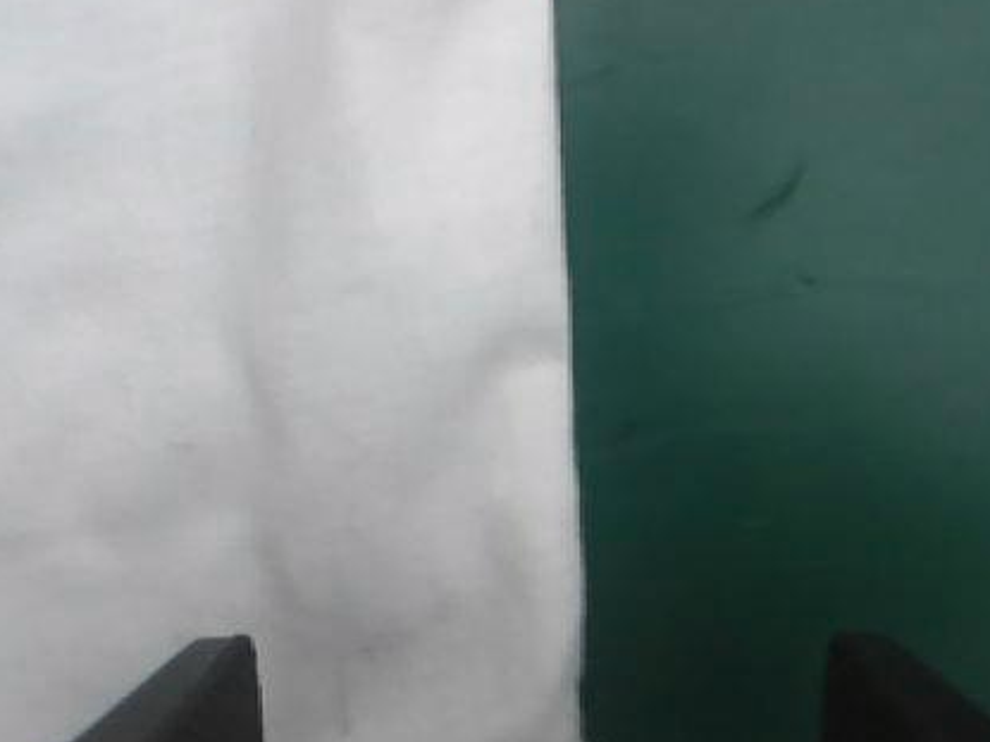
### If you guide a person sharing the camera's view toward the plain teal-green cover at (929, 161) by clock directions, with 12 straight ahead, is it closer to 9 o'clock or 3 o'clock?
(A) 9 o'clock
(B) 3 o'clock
(B)

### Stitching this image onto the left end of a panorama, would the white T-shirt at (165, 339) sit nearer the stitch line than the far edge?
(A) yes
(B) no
(B)

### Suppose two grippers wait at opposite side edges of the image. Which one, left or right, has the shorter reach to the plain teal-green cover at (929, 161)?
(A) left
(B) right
(B)

